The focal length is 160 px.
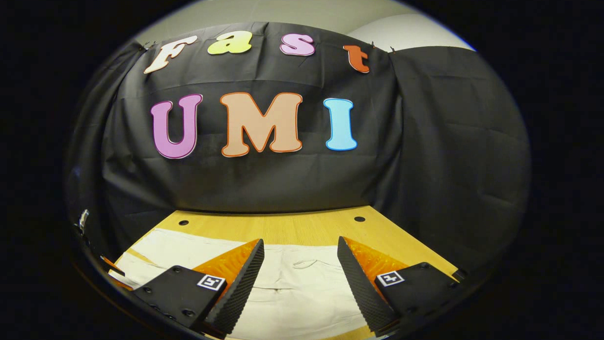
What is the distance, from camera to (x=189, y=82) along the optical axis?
0.501 metres

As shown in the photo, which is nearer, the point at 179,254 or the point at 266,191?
the point at 179,254

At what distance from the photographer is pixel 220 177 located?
0.649m

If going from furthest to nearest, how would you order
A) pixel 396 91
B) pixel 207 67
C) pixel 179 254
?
pixel 396 91, pixel 207 67, pixel 179 254

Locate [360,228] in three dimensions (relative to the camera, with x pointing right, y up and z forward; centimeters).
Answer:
(25.4, -28.3, 60.5)

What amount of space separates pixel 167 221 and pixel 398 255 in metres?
0.999

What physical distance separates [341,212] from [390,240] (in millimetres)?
334

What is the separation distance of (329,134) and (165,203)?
975mm

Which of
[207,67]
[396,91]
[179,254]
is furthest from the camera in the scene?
[396,91]

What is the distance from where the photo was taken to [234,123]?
2.001ft

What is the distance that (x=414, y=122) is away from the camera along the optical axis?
2.667 ft

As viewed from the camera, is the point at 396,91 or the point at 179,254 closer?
the point at 179,254

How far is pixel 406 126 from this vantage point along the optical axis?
87.4 cm

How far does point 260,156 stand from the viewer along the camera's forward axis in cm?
66.9

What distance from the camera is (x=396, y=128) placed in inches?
34.58

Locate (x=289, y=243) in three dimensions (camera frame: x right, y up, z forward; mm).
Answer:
(-43, -302, 514)

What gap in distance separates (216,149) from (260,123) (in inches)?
9.10

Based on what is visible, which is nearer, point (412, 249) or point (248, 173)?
point (412, 249)

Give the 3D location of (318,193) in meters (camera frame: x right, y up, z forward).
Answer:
(0.081, -0.129, 0.766)

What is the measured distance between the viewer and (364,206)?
86.2cm

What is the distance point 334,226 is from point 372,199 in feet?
1.260

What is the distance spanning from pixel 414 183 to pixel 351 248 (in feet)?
3.281

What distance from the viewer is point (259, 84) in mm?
612
